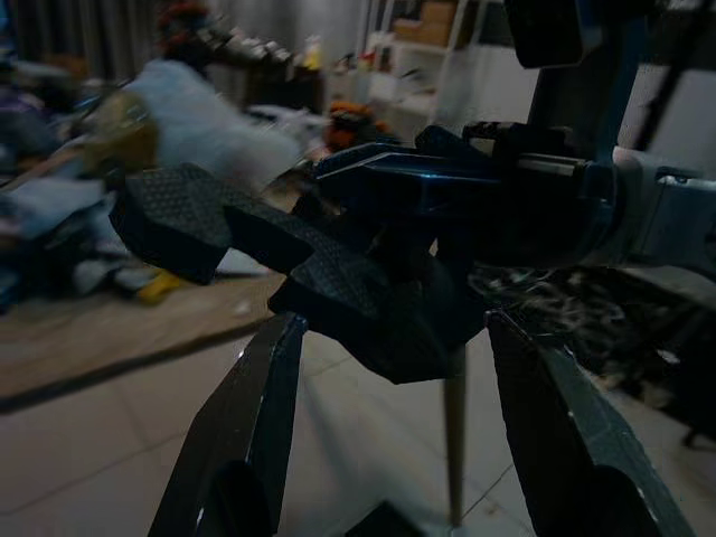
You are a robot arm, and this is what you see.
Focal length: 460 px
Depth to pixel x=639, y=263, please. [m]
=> 0.200 m
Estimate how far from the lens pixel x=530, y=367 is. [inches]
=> 3.4 in
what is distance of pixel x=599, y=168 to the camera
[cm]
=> 15.0 cm
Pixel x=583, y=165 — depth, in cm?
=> 14.8 cm
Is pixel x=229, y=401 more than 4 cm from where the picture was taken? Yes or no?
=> yes
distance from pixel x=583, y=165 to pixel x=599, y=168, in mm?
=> 6 mm
